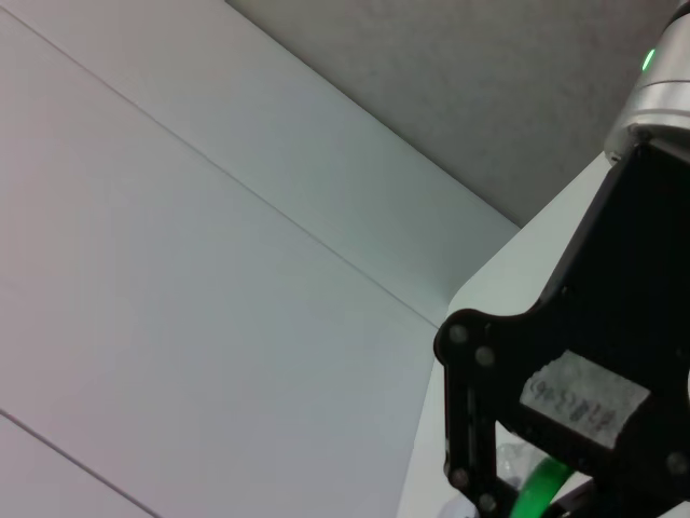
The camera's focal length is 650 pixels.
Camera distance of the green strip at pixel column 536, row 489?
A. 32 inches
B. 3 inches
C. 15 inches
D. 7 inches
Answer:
D
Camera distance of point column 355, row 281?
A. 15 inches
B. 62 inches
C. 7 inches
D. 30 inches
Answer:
D
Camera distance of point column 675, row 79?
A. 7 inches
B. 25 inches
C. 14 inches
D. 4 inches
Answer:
A
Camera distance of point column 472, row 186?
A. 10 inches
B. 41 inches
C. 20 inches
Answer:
B
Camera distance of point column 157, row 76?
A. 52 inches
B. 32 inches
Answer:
B
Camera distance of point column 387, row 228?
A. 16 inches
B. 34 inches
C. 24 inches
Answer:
B
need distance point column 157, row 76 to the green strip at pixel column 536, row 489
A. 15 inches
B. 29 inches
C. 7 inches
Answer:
B
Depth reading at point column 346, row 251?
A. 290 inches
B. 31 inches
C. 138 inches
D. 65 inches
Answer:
B
